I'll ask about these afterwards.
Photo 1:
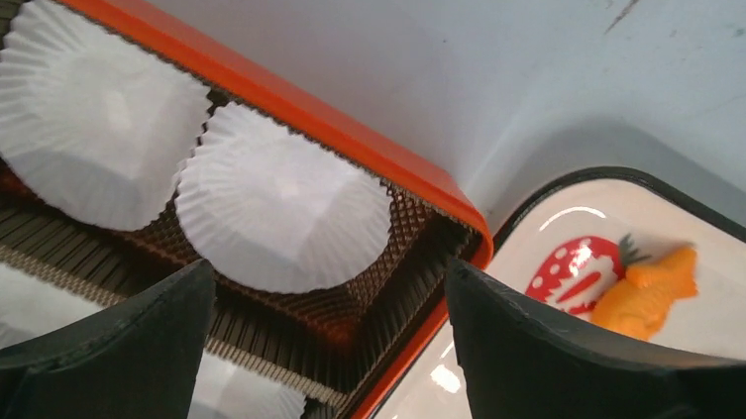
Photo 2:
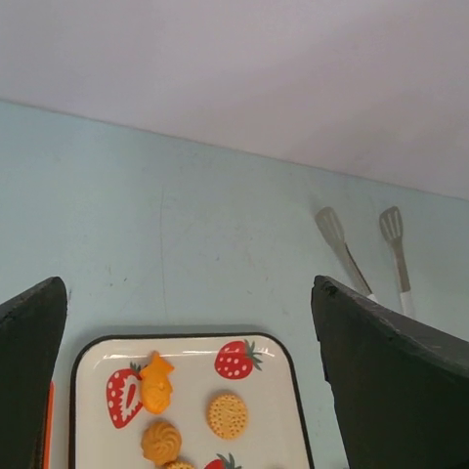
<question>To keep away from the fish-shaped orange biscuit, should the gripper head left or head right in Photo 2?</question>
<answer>right</answer>
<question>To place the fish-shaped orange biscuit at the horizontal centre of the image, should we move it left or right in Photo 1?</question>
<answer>left</answer>
